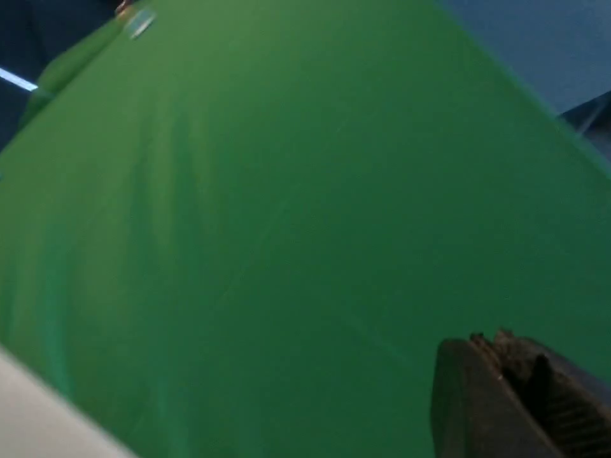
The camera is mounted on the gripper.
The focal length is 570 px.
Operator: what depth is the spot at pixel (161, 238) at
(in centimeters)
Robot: It's about 55.3cm away.
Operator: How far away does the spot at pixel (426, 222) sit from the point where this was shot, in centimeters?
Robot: Roughly 64.4cm from the viewpoint.
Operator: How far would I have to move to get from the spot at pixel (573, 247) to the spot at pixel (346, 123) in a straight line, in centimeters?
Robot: Around 30.6cm.
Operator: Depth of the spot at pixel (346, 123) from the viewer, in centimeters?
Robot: About 66.1cm from the camera.
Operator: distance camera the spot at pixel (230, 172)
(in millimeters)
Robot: Somewhere near 596mm.
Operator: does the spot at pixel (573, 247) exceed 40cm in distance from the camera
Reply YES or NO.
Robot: YES.
